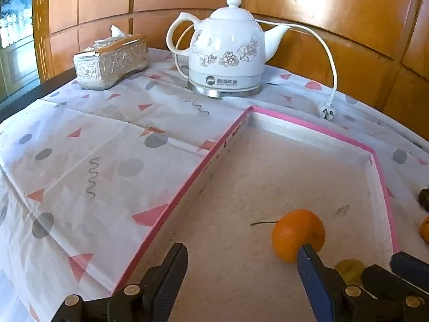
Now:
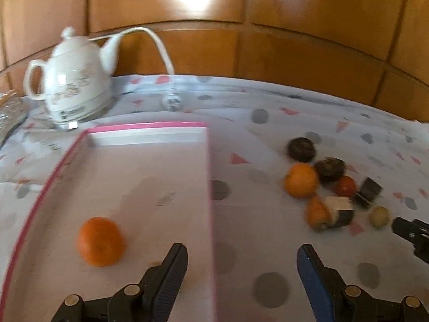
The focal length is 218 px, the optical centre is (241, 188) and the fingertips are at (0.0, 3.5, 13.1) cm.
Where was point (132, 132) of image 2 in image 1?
[300, 128]
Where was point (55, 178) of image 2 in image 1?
[221, 145]
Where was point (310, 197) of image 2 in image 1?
out of view
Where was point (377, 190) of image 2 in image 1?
out of view
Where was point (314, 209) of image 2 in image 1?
out of view
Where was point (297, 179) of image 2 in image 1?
out of view
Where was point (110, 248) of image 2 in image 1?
[311, 244]
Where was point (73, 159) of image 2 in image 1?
[236, 131]
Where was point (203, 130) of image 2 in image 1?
[368, 155]
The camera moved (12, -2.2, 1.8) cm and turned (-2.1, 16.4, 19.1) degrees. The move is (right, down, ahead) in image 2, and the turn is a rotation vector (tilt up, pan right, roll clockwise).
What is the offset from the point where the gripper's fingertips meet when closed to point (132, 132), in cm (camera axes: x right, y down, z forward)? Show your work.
Same point in image 1: (300, 128)
Lens distortion: too large to triangulate
Estimated depth ≈ 26.6 cm
Right of the camera ≈ -15.0 cm
Down from the camera ≈ -7.7 cm
From the fingertips = (right, down, depth) − fingertips = (-15.0, -7.7, 26.6) − (0.0, 3.5, 13.1) = (-15.0, -11.2, 13.5) cm
Would the fingertips close on that exact spot? no
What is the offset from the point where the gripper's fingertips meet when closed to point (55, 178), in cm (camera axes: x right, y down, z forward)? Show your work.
Same point in image 1: (221, 145)
Lens distortion: too large to triangulate
Estimated depth ≈ 18.4 cm
Right of the camera ≈ -21.6 cm
Down from the camera ≈ -1.1 cm
From the fingertips = (right, down, depth) − fingertips = (-21.6, -1.1, 18.4) − (0.0, 3.5, 13.1) = (-21.6, -4.6, 5.3) cm
Would the fingertips close on that exact spot? no
